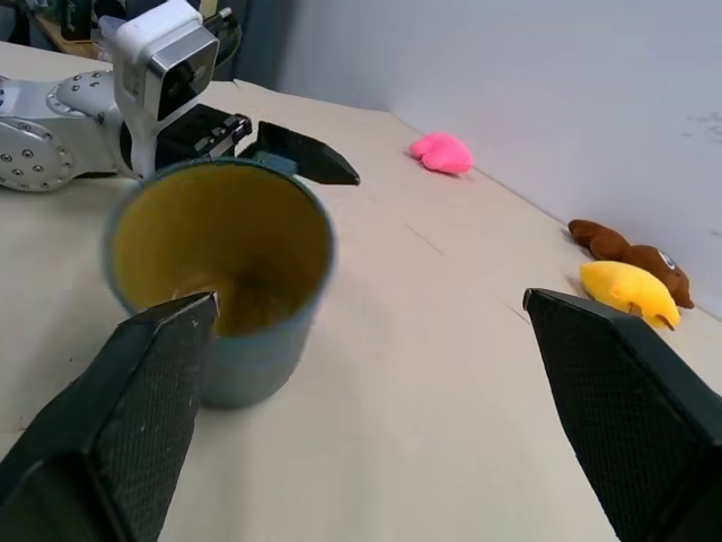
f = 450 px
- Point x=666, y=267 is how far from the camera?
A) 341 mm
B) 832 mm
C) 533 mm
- C
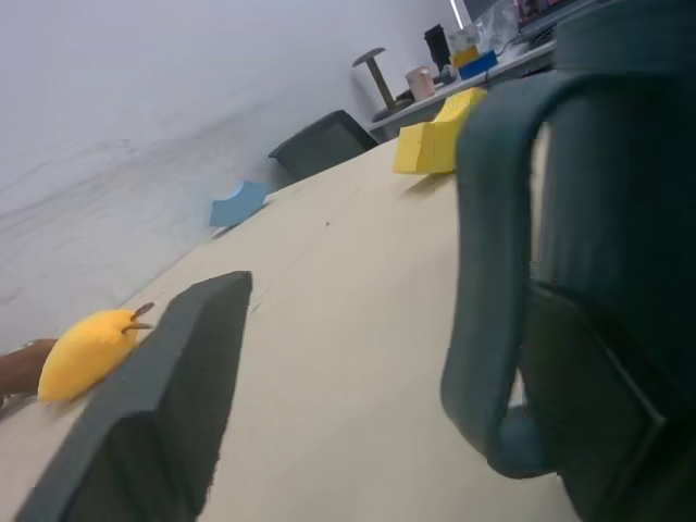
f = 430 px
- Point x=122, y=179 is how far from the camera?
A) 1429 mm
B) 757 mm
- B
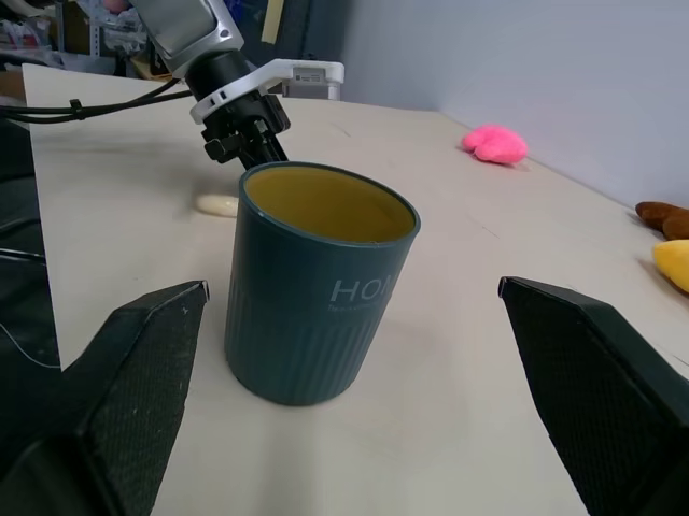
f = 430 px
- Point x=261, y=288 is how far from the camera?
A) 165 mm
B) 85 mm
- A
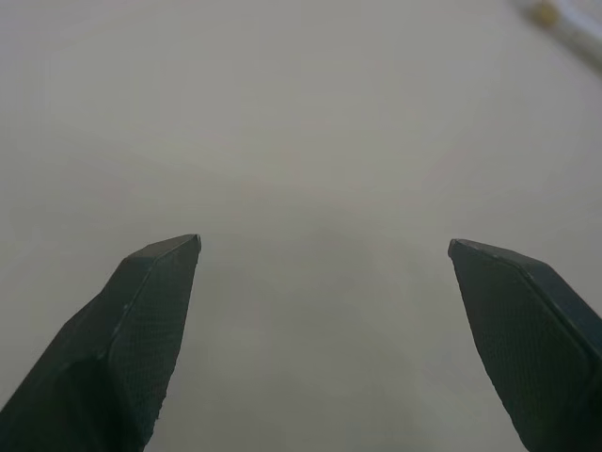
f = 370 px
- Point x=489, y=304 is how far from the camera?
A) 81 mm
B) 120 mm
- A
